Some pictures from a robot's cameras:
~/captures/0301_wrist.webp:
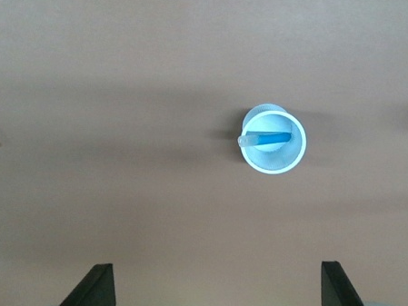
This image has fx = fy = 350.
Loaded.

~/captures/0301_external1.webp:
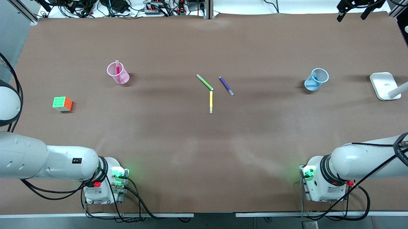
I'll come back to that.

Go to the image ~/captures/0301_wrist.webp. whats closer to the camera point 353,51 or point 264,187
Pretty sure it's point 353,51.

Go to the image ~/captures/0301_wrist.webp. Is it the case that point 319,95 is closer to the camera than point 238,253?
yes

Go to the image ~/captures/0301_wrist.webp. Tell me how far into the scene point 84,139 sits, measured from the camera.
Its depth is about 0.606 m.

